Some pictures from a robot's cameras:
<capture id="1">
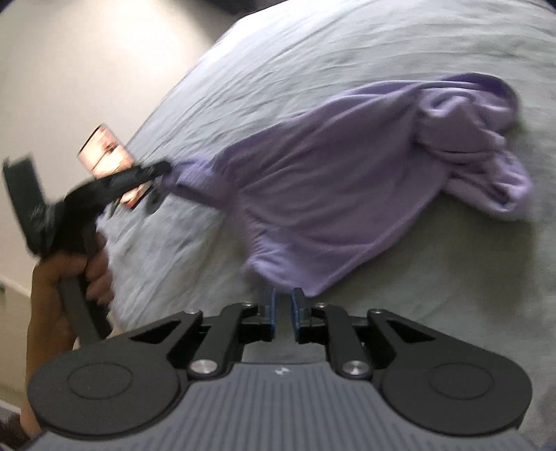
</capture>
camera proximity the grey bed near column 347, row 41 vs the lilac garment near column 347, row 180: the lilac garment
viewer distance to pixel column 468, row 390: 4.1 cm
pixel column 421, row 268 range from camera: 14.0 cm
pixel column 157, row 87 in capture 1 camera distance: 157.3 cm
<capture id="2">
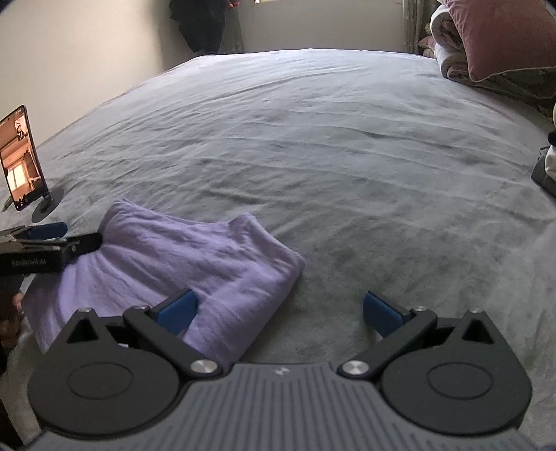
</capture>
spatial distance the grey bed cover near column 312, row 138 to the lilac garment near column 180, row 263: 22.5 cm
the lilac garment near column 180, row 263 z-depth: 16.2 cm
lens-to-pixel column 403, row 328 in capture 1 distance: 7.6 cm
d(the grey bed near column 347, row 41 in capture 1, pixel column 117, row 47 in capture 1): 186.2 cm
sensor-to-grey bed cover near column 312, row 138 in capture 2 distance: 30.6 cm
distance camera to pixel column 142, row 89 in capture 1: 149.3 cm
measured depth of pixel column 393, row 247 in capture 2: 16.9 cm
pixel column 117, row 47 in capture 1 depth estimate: 123.9 cm
